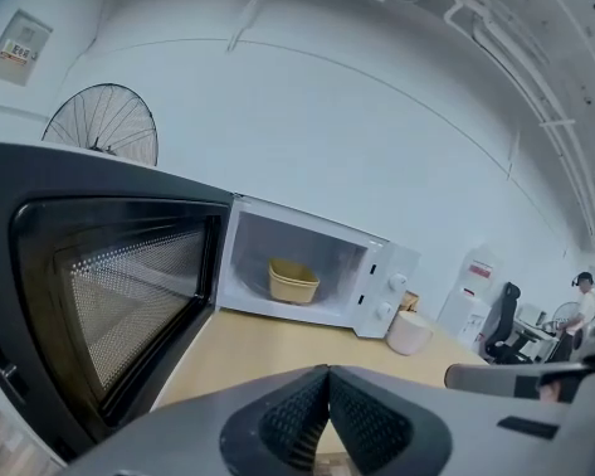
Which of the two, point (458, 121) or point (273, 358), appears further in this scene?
point (458, 121)

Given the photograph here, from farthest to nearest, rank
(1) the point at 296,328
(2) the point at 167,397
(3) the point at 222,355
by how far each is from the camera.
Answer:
(1) the point at 296,328, (3) the point at 222,355, (2) the point at 167,397

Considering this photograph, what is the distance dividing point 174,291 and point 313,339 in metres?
0.300

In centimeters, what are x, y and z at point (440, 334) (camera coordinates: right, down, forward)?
(54.1, 35.4, 53.5)

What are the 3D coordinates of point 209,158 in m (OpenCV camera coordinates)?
(-0.537, -0.492, 1.120)

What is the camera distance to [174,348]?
211 millimetres

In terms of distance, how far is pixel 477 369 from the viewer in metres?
0.082

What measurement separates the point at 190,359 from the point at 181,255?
166mm

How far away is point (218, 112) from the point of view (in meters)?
1.097

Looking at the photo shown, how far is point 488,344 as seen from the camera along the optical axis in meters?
1.282

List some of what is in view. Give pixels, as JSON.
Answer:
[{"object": "microwave door", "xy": [100, 294]}]

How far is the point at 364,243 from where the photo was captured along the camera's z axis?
0.408 meters

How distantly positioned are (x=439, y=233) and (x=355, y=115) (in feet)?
3.483

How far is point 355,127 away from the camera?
114.0cm

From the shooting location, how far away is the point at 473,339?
1.113 m

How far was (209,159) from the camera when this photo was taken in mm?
1120

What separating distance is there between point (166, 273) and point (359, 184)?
46.02 inches

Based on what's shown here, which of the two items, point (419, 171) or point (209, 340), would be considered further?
point (419, 171)
